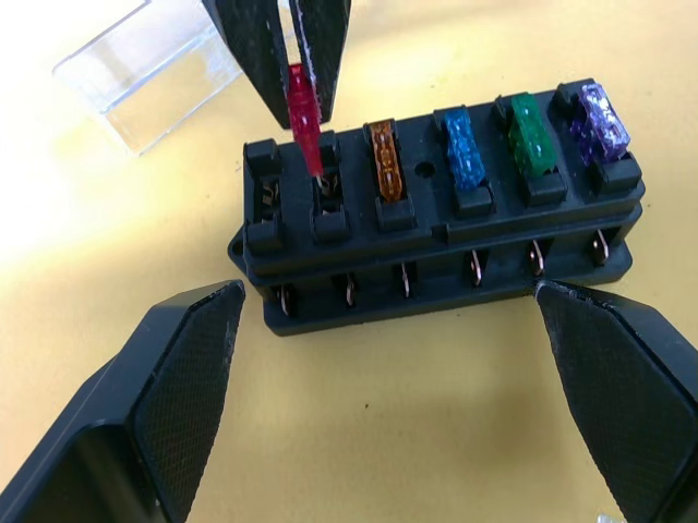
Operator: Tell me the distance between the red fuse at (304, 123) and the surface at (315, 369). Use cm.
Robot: 6cm
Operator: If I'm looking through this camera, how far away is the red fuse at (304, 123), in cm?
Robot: 9cm
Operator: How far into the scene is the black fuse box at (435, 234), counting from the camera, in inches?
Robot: 4in
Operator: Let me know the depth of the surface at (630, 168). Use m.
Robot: 0.09m
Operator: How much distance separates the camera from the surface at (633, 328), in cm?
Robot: 7cm
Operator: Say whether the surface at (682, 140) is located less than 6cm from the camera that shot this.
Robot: nope
